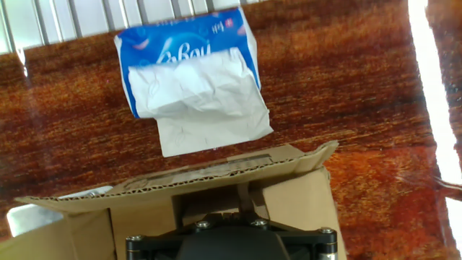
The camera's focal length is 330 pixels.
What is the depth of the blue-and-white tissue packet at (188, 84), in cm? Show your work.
True size ≈ 14.4 cm
Edges: (126, 96), (257, 72)
Size in the image = √((257 - 126)² + (96 - 72)²) = 133 px
Distance from the camera = focal length · true size / size in the image = 330 · 14.4 / 133 = 35.7 cm
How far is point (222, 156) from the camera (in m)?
0.398
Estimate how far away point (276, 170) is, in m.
0.223
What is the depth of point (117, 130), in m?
0.394
